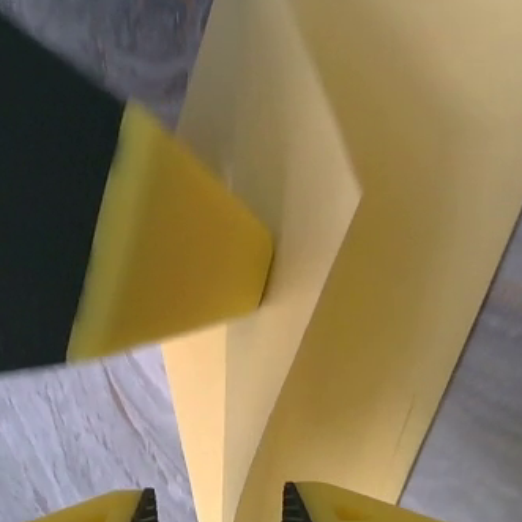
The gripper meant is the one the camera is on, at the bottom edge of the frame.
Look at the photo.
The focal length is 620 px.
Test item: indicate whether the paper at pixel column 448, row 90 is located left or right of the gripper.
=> right
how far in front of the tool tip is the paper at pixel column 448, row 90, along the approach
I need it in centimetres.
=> 4.8 centimetres
